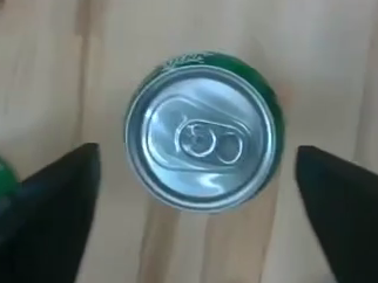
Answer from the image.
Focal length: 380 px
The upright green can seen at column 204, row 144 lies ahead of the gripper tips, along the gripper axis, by 0.026 m.
